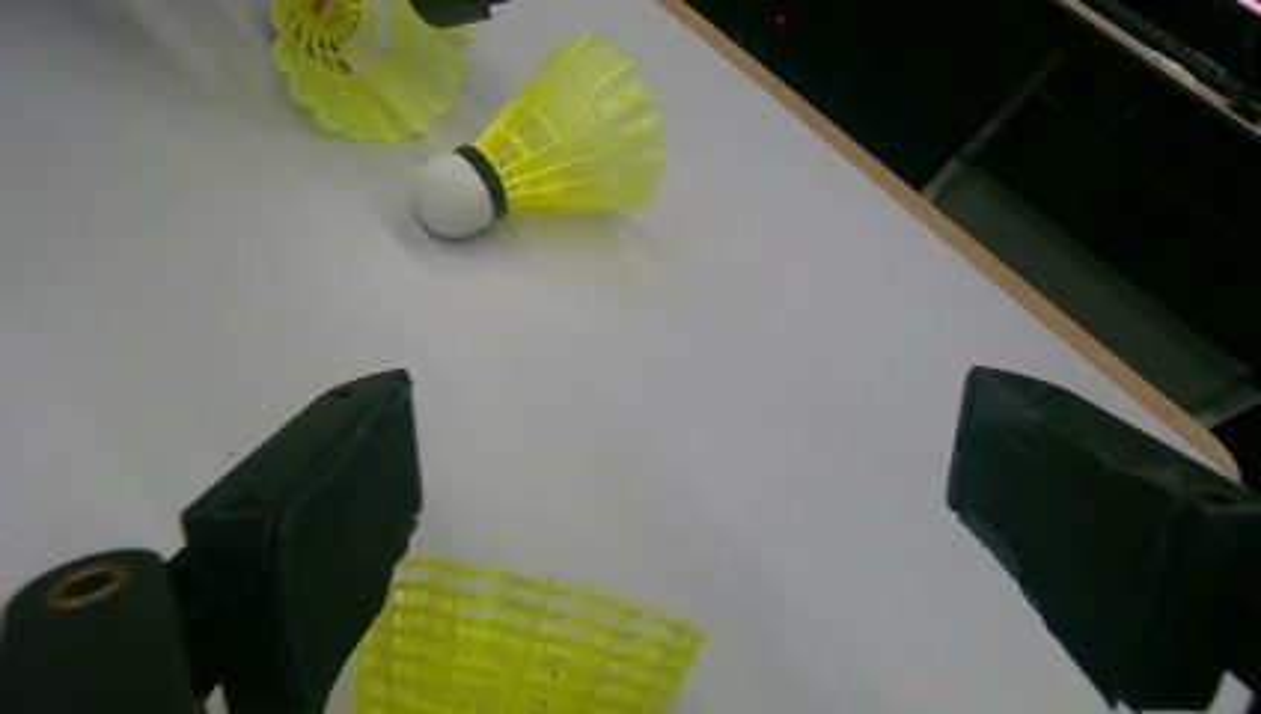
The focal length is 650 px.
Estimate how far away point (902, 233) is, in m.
0.375
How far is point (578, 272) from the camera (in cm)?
23.5
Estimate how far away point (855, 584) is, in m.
0.194
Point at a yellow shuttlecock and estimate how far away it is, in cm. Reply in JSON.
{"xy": [370, 63], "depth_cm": 23.9}
